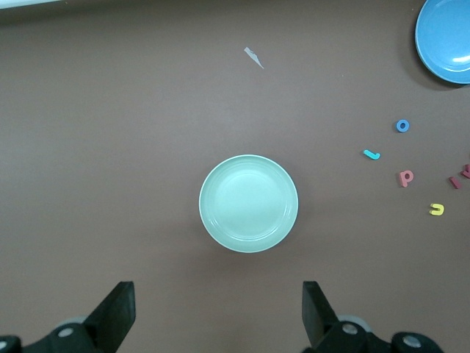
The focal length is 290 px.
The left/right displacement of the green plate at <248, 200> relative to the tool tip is 0.033 m to the right.
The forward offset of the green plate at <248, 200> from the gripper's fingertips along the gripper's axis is 0.425 m.
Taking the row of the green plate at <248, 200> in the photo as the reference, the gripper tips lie below it.
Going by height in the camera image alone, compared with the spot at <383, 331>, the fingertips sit higher.
